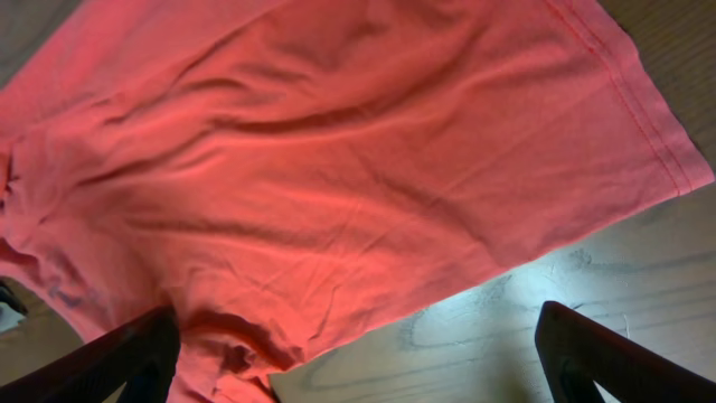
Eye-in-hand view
Q1. How much further away from here is the surface at x=557, y=259 than the surface at x=482, y=25? I need it in millimetres. Reply in plain English.
A1. The surface at x=557, y=259 sits deeper in the scene than the surface at x=482, y=25, by 47mm.

Q2. What is the depth value of the surface at x=251, y=381? I need it in millimetres. Reply in plain English.
A2. From where the picture was taken, the surface at x=251, y=381 is about 427mm away.

Q3. Length of the straight line joining the surface at x=533, y=34 and the surface at x=557, y=259? I need it in millimetres. Reply in plain English.
A3. The surface at x=557, y=259 lies at a distance from the surface at x=533, y=34 of about 165mm.

Q4. depth from camera for the surface at x=533, y=34
I need it in millimetres. Reply in plain English.
A4. Seen from the camera, the surface at x=533, y=34 lies at a depth of 228mm.

Q5. Camera-to-surface at x=375, y=380 range? I need it in millimetres. Reply in plain English.
A5. Along the camera's viewing axis, the surface at x=375, y=380 is 379mm out.

Q6. Measure how far the surface at x=698, y=34 and the surface at x=482, y=25 are from each other. I need it in millimetres. Reply in plain English.
A6. The segment joining the surface at x=698, y=34 and the surface at x=482, y=25 has a length of 119mm.

